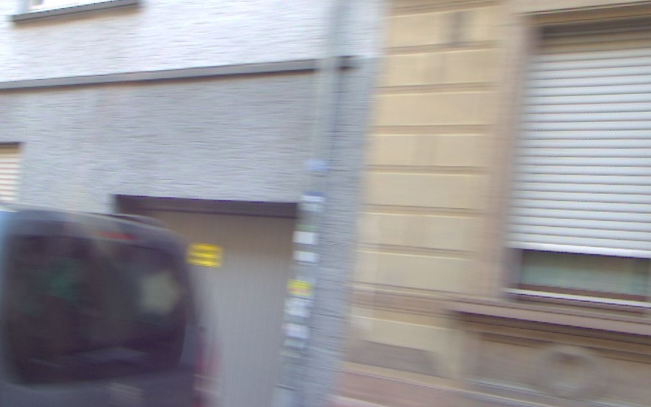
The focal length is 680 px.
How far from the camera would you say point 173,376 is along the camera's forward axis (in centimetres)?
323

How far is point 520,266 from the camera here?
521 cm

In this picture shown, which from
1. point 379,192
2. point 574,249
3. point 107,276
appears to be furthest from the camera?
point 379,192

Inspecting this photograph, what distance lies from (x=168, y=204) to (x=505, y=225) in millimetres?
3278

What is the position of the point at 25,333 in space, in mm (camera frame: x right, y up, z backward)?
(-1129, -464, -2407)

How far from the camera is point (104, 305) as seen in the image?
9.01 ft

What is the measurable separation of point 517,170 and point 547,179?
221 millimetres

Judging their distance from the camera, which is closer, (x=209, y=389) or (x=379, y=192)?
(x=209, y=389)

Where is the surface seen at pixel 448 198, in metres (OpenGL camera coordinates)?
(0.90, 0.02, -5.23)

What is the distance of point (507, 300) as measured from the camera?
16.8 ft

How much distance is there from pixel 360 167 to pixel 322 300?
3.50ft

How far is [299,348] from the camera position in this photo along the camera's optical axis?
17.6ft

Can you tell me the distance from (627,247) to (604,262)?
18cm

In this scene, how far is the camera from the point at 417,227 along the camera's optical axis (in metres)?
5.29

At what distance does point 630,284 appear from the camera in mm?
4936

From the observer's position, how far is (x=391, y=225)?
538cm

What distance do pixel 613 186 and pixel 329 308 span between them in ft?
7.10

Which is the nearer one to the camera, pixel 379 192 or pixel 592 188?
pixel 592 188

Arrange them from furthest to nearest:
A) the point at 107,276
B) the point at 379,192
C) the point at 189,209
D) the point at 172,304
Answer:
the point at 189,209 → the point at 379,192 → the point at 172,304 → the point at 107,276

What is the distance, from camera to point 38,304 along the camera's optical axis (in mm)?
2386

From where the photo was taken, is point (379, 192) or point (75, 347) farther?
point (379, 192)

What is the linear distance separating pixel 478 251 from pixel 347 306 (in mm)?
1069

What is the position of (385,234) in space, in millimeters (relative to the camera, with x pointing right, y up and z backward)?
(460, -239, -5399)
